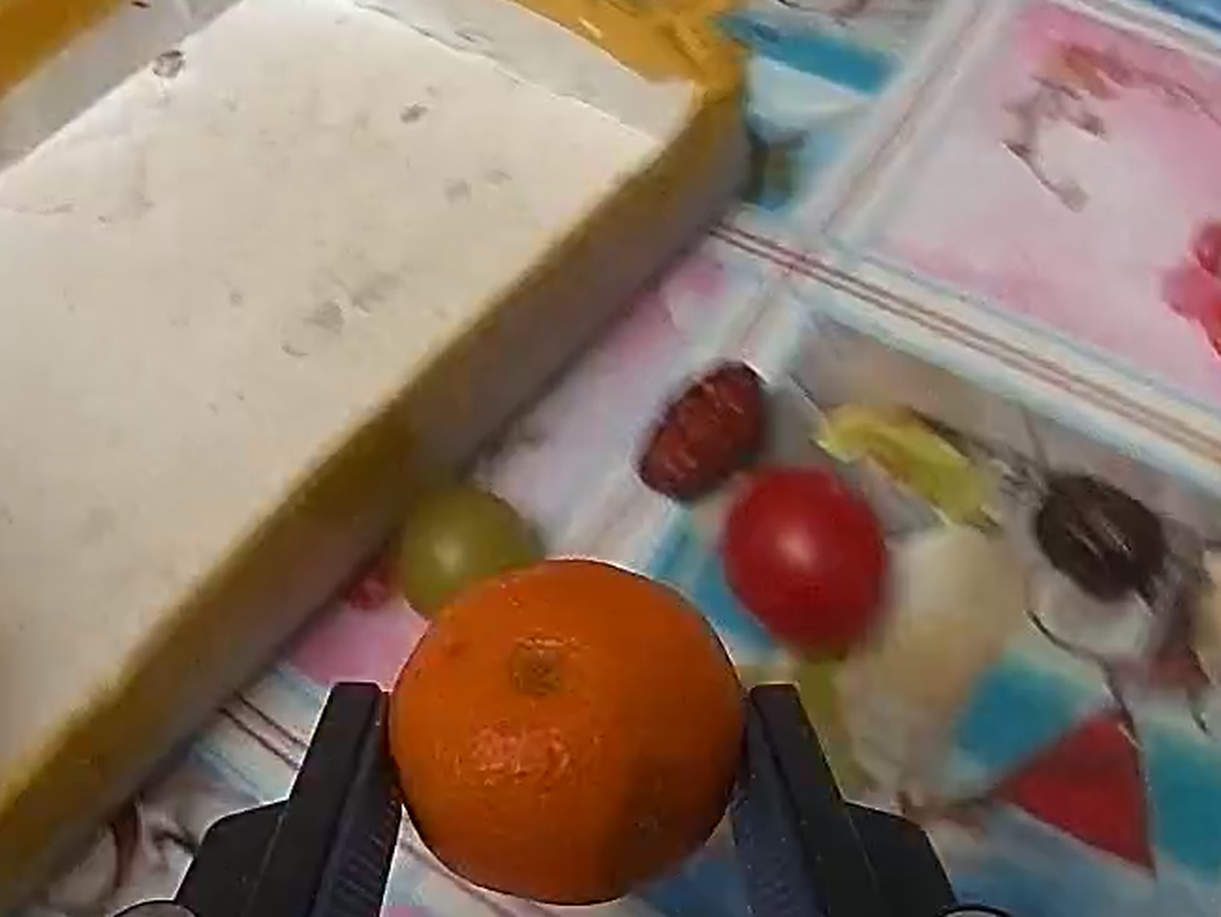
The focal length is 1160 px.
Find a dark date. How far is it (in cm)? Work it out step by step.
Pixel: (707, 427)
Opposite edges: (643, 484), (765, 389)
Size in pixels = sqrt((765 - 643)**2 + (484 - 389)**2) = 155 px
Actual size ~ 2.9 cm
Distance from the camera = focal length * actual size / size in pixels = 1160 * 2.9 / 155 = 21.7 cm
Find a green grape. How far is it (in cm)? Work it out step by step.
Pixel: (468, 536)
Opposite edges: (391, 579), (516, 509)
Size in pixels = sqrt((516 - 391)**2 + (579 - 509)**2) = 143 px
Actual size ~ 2.6 cm
Distance from the camera = focal length * actual size / size in pixels = 1160 * 2.6 / 143 = 21.1 cm
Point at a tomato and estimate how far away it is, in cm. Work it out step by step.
Pixel: (806, 555)
Opposite edges: (738, 488), (876, 627)
Size in pixels = sqrt((876 - 738)**2 + (627 - 488)**2) = 196 px
Actual size ~ 3.4 cm
Distance from the camera = focal length * actual size / size in pixels = 1160 * 3.4 / 196 = 20.1 cm
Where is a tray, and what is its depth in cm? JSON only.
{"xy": [111, 367], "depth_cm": 25.8}
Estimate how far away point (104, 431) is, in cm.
24.8
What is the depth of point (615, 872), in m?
0.104
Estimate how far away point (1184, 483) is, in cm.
21.1
